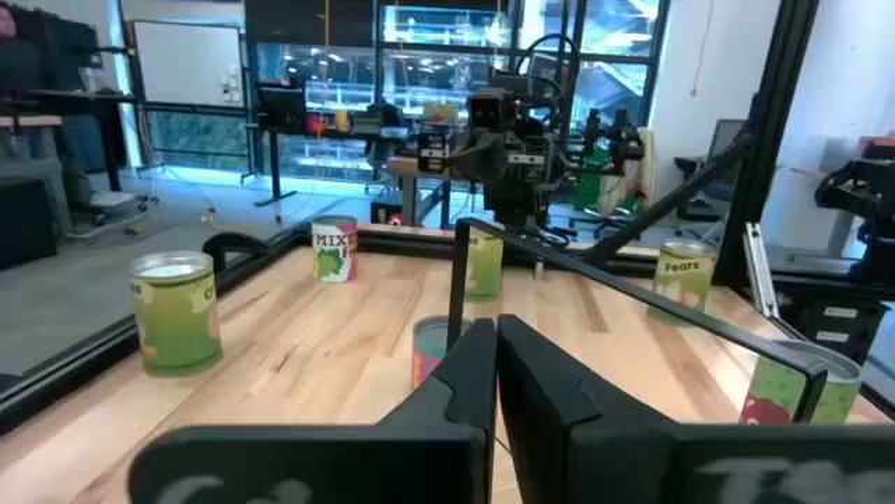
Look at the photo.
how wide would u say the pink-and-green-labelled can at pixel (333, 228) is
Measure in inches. About 2.3 inches
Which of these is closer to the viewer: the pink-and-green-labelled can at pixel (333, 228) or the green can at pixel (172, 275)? The green can
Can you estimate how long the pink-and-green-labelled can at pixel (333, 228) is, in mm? About 94 millimetres
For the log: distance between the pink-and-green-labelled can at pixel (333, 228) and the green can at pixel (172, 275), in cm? About 26.6 centimetres
